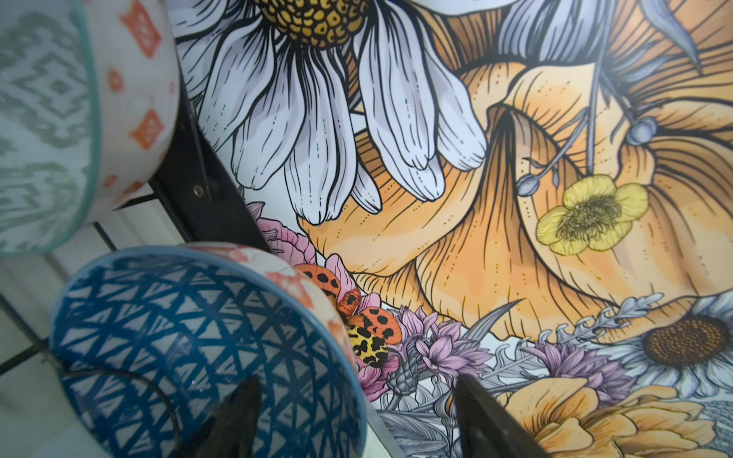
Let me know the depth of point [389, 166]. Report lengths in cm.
20.0cm

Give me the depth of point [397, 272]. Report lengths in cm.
24.2cm

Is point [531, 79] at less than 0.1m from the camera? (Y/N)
N

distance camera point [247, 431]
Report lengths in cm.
8.1cm

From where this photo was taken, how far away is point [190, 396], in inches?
5.1in

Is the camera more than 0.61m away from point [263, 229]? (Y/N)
N

